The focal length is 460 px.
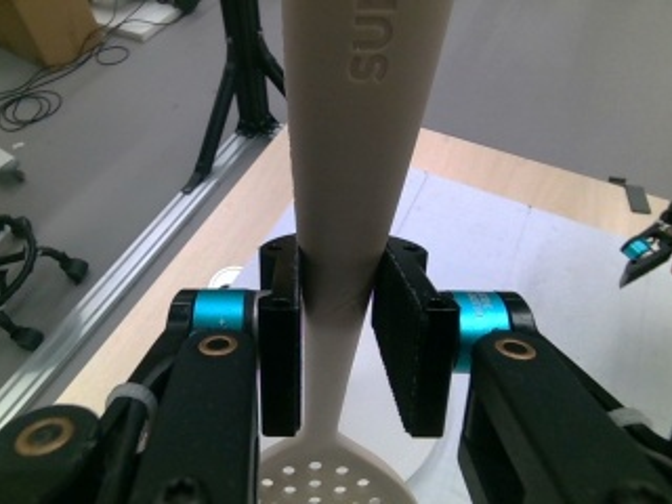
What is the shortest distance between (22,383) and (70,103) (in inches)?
44.06

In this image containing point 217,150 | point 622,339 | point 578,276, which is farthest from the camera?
point 217,150

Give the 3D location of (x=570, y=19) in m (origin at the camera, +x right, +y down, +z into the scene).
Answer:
(1.003, -1.001, 2.053)

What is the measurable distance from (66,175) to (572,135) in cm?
170.4

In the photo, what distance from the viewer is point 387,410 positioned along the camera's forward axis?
39.5 cm

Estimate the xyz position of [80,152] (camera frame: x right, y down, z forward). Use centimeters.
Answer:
(-88.7, -34.7, 150.4)

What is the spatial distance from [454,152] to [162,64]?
63.50 inches

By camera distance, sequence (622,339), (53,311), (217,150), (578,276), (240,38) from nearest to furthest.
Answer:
(622,339) → (578,276) → (53,311) → (240,38) → (217,150)

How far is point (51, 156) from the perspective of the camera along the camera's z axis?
1.486 metres

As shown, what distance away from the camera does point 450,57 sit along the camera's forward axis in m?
1.866

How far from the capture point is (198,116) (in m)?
1.628

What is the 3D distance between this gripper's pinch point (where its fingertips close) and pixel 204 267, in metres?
0.422

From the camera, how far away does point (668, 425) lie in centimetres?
41.1

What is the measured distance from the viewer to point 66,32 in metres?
1.761

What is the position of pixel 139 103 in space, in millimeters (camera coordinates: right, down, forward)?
(-746, -562, 1664)

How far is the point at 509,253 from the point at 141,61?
5.994 ft

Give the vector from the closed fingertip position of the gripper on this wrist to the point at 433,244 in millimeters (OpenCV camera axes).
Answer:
(107, -16, 400)

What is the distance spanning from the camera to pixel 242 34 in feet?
4.180

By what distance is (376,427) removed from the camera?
1.267ft

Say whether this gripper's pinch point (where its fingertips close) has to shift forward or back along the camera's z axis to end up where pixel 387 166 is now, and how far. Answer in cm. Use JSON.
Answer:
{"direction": "back", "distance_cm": 3.7}

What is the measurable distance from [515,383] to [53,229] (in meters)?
1.522

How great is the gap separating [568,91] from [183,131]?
4.625ft

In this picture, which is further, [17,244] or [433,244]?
[17,244]

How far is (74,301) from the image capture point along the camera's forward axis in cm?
116.7

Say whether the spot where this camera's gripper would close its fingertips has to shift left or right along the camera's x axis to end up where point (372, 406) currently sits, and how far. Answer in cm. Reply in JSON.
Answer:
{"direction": "right", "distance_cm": 3.2}

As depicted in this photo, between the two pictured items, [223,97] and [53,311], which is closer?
[53,311]
